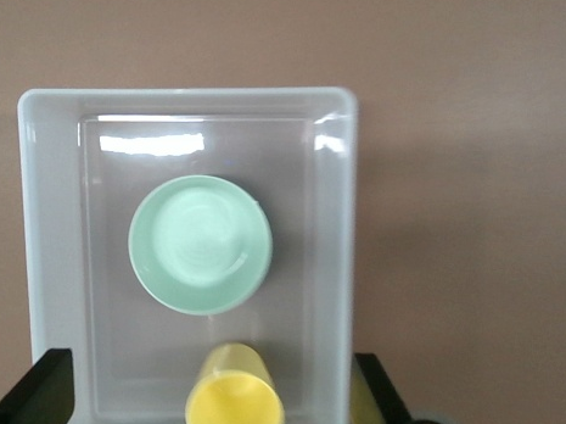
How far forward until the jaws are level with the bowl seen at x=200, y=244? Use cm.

28.9 cm

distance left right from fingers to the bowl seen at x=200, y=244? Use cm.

3.2 cm to the left

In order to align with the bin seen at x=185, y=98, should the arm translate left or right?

left

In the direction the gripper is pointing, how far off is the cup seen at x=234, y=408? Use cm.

24.8 cm

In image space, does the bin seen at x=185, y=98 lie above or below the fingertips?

above

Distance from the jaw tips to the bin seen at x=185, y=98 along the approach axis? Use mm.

208 mm

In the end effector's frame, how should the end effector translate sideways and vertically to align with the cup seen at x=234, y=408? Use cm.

0.1 cm to the right; 14.7 cm down

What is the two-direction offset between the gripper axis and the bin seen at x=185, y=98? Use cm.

3.4 cm to the left; 12.3 cm up

